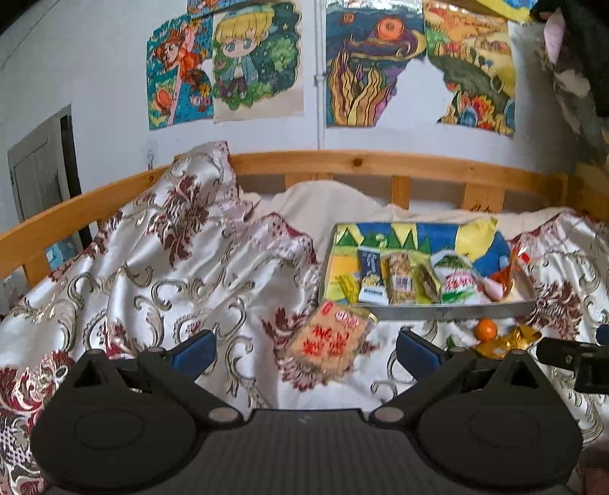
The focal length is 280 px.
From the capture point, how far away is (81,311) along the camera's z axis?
0.251 m

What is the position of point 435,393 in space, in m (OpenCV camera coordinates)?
(0.035, 0.035, 0.065)

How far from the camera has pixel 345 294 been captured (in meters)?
0.451

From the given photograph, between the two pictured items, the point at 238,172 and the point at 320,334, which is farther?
the point at 238,172

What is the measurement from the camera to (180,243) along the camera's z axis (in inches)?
16.95

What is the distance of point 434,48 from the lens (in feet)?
1.648

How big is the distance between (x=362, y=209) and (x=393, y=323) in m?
0.310

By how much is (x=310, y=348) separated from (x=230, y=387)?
0.112 metres

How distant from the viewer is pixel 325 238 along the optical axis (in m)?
0.583

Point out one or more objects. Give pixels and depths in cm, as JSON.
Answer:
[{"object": "wooden bed rail", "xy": [380, 161], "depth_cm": 61.5}, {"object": "grey tray", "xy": [449, 310], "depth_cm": 36.7}, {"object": "wall", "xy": [275, 136], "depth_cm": 69.4}]

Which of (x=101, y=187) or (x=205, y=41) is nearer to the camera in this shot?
(x=101, y=187)

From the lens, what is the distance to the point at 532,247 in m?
0.453

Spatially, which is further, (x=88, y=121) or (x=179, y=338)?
(x=88, y=121)

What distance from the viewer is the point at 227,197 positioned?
23.16 inches

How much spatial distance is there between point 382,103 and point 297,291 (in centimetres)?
51.4

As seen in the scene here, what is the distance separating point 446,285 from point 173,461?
462 millimetres

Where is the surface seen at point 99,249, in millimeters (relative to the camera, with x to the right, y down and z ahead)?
(-303, -22, 332)

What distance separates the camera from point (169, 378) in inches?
2.93
